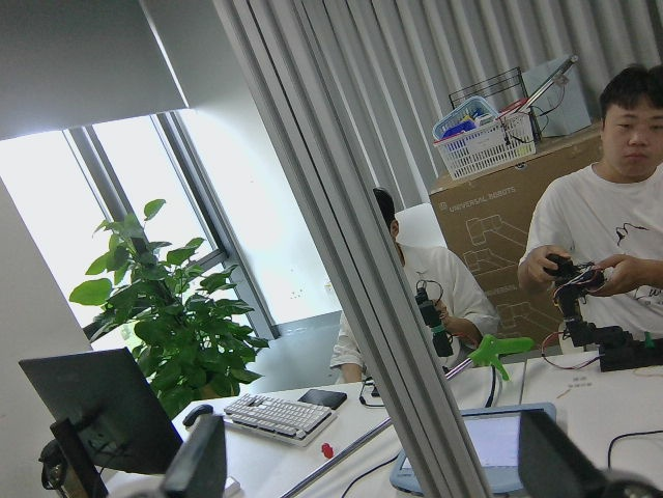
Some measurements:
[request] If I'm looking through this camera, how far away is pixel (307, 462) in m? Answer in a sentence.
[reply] The distance between the lens and pixel (307, 462) is 1.12 metres.
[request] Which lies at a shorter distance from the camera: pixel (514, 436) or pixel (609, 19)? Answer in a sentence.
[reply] Measured from the camera, the closer of pixel (514, 436) and pixel (609, 19) is pixel (514, 436).
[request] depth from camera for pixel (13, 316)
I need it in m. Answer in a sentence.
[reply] Pixel (13, 316) has a depth from the camera of 2.33 metres.
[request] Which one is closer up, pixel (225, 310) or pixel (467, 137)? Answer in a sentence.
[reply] In this photo, of pixel (225, 310) and pixel (467, 137), the one closer to the camera is pixel (467, 137).
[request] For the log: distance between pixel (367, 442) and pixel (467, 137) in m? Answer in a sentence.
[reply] distance from pixel (367, 442) to pixel (467, 137) is roughly 1.84 metres
